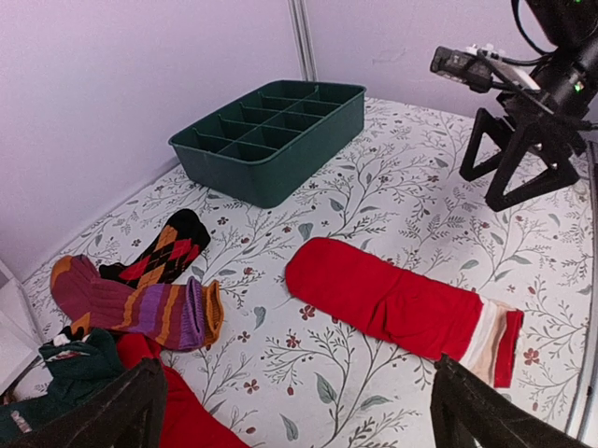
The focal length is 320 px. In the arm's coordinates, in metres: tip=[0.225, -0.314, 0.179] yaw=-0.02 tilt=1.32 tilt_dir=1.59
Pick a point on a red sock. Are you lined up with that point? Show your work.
Red sock: pixel (433, 317)
Going straight down, the gripper lands: below the image
Gap right in the image ≈ 0.103 m
Gap up in the image ≈ 0.107 m
Image right, in the arm's axes = (cos(yaw), sin(yaw)) = (cos(-0.02), sin(-0.02)) = (1.000, -0.020)
Image up, in the arm's axes = (-sin(yaw), cos(yaw)) = (0.020, 1.000)
Move = gap right · image right + gap up · image up = 0.103 · (1.000, -0.020) + 0.107 · (0.020, 1.000) = (0.105, 0.105) m
Goal = tip + move = (0.225, -0.314) + (0.105, 0.105) = (0.330, -0.209) m
Distance to move = √(0.105² + 0.105²) = 0.148 m
Lined up (within 0.02 m)? 0.148 ≥ 0.02, so no
